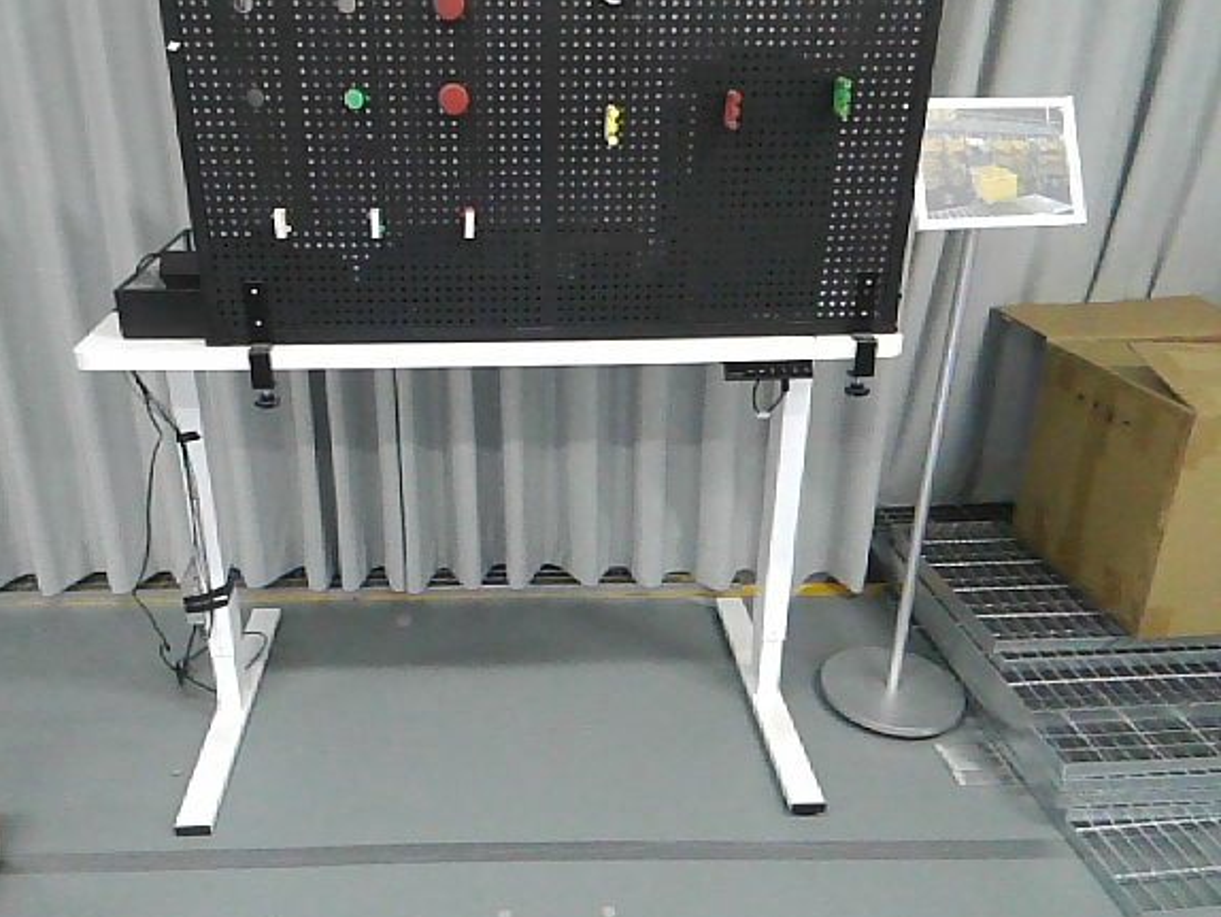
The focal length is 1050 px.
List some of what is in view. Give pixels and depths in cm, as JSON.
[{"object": "metal sign stand", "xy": [983, 162], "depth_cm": 167.2}, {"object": "grey curtain", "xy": [11, 145], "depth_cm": 210.5}, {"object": "cardboard box", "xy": [1100, 424], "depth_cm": 198.2}, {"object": "black perforated pegboard panel", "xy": [390, 167], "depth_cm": 138.2}]
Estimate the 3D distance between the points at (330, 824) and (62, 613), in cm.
102.6
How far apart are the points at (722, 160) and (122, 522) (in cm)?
162.2
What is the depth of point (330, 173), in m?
1.378
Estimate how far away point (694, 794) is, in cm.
187.0
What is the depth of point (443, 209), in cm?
139.3
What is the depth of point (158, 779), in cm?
190.9
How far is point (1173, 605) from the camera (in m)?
1.867
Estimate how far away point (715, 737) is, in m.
2.032
